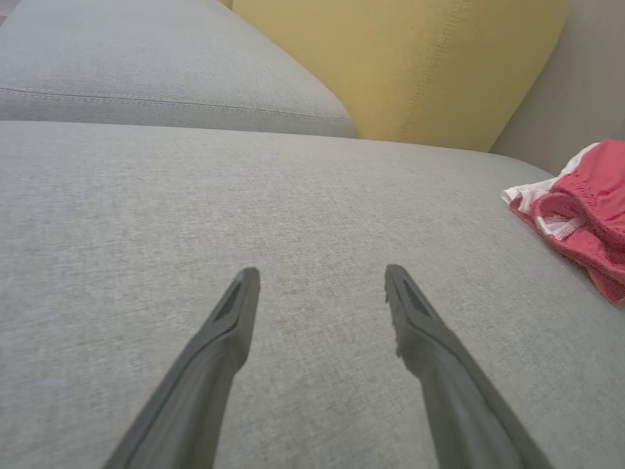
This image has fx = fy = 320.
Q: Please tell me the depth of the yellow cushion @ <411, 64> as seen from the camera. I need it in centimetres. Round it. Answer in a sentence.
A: The range from the camera to the yellow cushion @ <411, 64> is 53 centimetres.
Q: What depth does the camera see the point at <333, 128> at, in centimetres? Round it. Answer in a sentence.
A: The depth of the point at <333, 128> is 57 centimetres.
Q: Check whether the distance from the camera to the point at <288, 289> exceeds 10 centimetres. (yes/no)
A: yes
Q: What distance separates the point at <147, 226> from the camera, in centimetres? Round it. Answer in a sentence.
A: From where the picture was taken, the point at <147, 226> is about 17 centimetres away.
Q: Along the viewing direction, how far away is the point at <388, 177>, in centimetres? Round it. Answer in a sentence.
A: Looking through the camera, the point at <388, 177> is about 30 centimetres away.
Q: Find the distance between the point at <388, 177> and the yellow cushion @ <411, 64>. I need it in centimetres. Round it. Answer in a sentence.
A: The segment joining the point at <388, 177> and the yellow cushion @ <411, 64> has a length of 34 centimetres.
